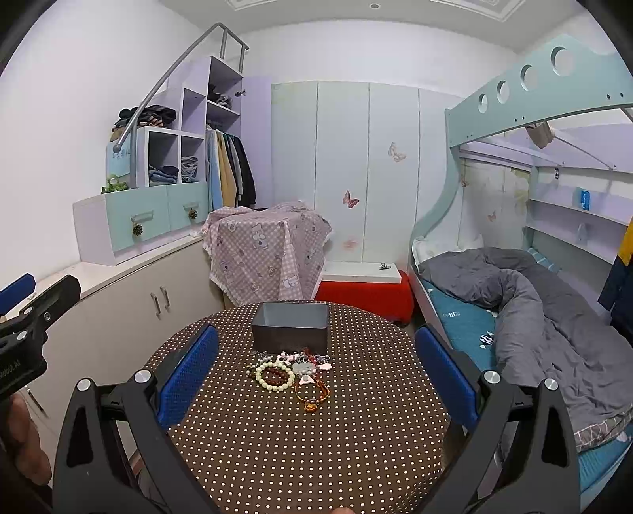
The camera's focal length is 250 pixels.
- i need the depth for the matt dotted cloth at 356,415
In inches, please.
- approximately 11.9 inches
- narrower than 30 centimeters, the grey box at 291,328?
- yes
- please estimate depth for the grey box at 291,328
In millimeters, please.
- approximately 427 millimeters
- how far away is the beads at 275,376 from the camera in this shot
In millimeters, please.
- approximately 391 millimeters
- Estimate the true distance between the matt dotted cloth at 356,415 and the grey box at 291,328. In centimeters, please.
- approximately 19.3 centimeters
